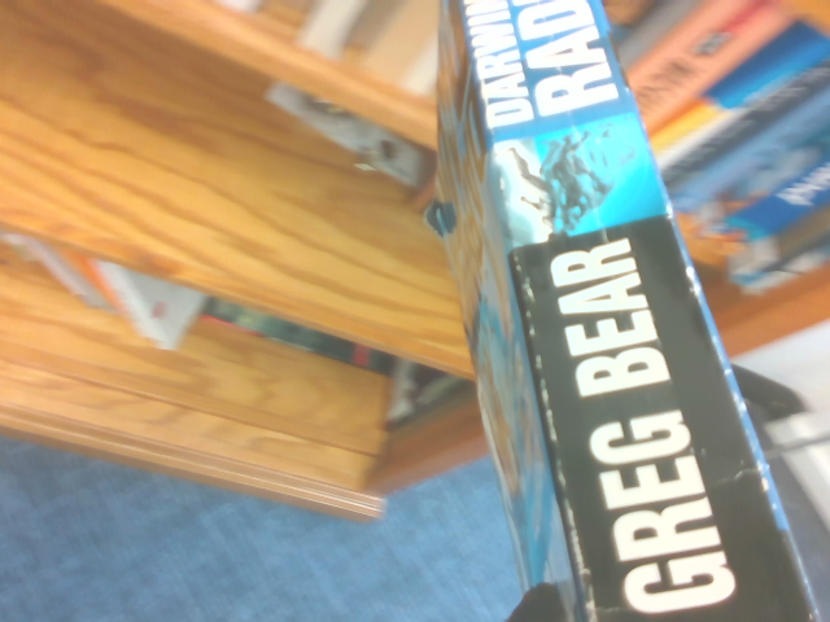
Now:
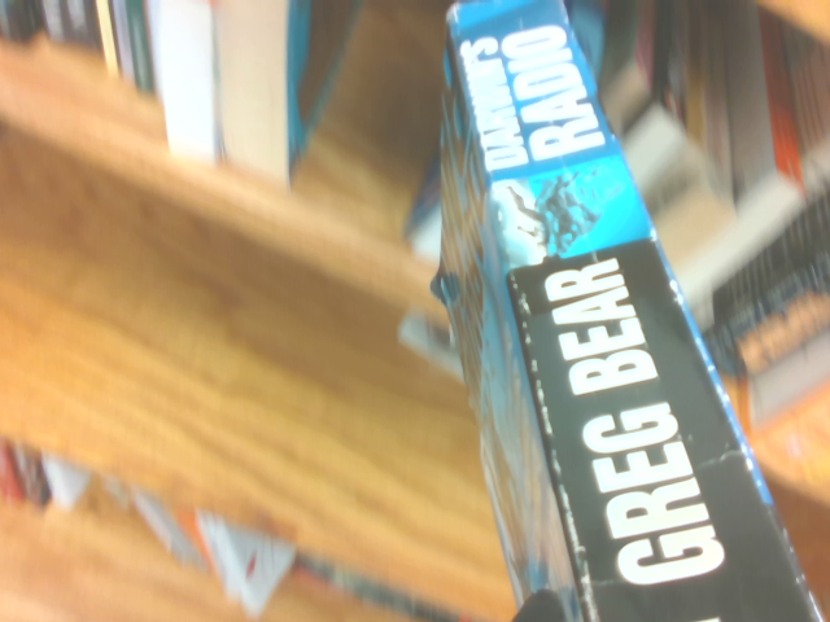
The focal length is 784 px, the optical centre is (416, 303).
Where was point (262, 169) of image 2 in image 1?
out of view
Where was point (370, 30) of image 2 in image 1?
out of view
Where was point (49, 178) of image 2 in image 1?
out of view
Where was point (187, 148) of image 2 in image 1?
out of view
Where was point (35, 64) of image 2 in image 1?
out of view
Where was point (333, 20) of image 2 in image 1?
out of view
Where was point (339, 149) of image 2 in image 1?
out of view
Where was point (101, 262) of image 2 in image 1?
out of view
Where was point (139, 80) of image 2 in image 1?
out of view
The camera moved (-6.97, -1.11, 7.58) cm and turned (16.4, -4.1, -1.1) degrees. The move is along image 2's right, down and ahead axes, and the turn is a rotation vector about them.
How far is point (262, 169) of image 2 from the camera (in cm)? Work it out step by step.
Match in image 1: out of view, so can't triangulate
Depth by eye: about 39.8 cm
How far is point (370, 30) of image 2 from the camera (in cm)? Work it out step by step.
Match in image 1: out of view, so can't triangulate
Depth by eye: about 50.6 cm
